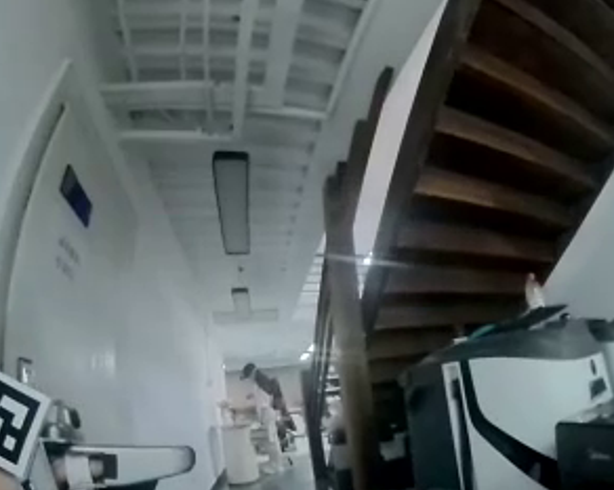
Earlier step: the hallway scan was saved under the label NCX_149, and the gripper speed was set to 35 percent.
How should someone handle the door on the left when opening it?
Use the handle and open it slowly in case someone is on the other side.
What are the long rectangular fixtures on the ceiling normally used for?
Lighting the room
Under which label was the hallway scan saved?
NCX_149
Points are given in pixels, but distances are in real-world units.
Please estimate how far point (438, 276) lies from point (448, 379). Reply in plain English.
approx 3.2 ft
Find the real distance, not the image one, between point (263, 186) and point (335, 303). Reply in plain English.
Roughly 4.2 ft.
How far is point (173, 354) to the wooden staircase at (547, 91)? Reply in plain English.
About 10.9 ft, straight-line.
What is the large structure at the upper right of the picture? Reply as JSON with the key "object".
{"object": "wooden staircase"}
